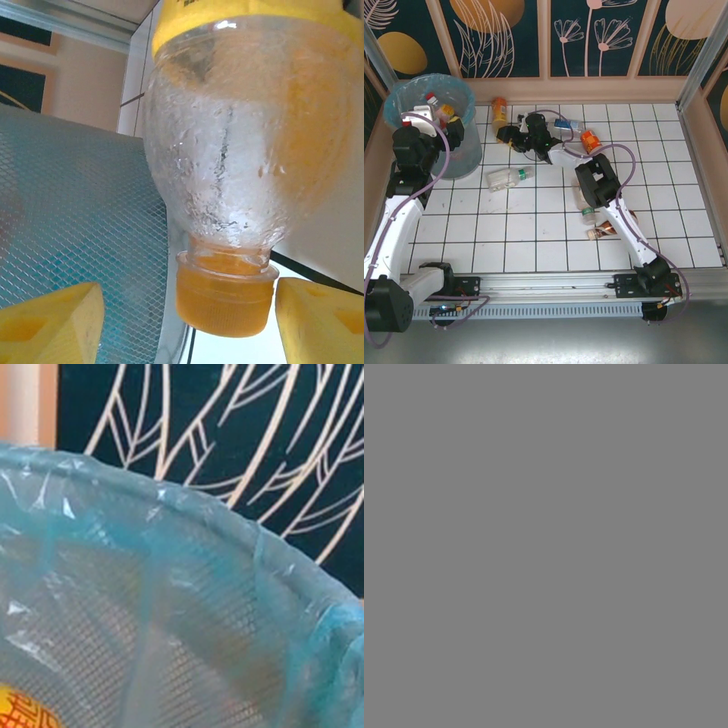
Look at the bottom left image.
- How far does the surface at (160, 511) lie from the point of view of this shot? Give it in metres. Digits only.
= 0.271
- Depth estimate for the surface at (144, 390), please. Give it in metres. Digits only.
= 0.462
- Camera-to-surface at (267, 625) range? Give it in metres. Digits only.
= 0.236
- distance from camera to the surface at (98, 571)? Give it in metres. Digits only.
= 0.293
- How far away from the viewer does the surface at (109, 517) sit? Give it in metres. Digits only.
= 0.280
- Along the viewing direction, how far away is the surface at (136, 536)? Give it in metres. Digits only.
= 0.279
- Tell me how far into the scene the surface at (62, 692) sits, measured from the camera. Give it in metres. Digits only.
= 0.319
